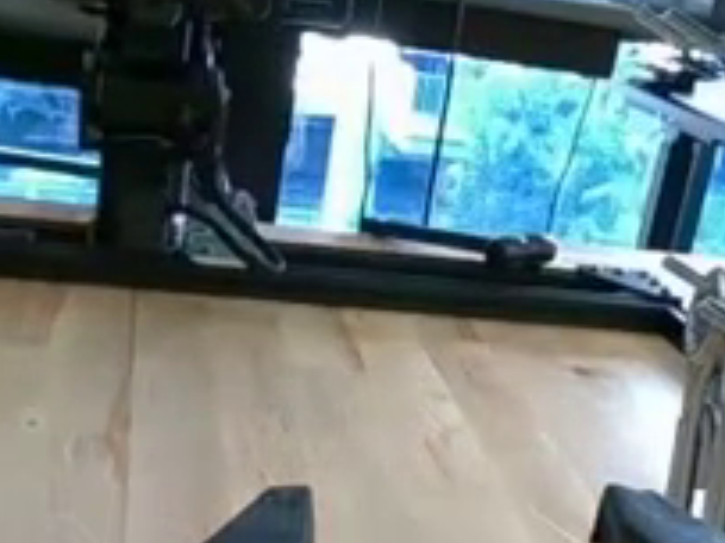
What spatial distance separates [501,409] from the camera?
64.0 cm

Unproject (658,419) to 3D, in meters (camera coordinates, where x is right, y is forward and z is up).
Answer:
(0.169, 0.656, -0.085)

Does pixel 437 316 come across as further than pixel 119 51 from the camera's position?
Yes

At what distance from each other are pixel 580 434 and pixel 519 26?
0.58m

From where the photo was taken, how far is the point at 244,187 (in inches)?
43.57

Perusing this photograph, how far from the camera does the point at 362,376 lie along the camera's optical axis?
0.66 m

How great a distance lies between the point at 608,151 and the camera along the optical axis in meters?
3.06

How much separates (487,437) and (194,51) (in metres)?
0.29

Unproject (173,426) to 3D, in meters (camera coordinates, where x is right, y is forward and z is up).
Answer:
(-0.091, 0.559, -0.076)

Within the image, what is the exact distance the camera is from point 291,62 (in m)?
1.07

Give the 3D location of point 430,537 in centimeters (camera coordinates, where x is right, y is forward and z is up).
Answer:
(2.9, 49.2, -11.4)

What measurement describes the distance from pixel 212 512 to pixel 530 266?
42.4 cm

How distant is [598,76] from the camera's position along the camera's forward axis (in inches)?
44.99

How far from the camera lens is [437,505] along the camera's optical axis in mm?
522

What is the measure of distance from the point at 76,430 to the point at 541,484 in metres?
0.22

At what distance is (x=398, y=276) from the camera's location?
0.81 m

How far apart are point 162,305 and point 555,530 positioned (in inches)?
12.07

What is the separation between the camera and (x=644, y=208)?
9.880ft

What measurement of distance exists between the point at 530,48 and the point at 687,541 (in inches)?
41.80
